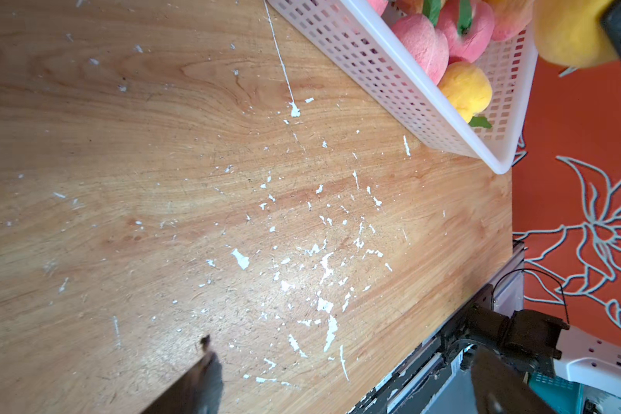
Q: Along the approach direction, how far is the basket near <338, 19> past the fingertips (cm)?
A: 16.9 cm
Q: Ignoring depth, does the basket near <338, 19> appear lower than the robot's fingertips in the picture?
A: no
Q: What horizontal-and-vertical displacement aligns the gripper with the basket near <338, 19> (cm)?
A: left 0.0 cm and up 12.3 cm
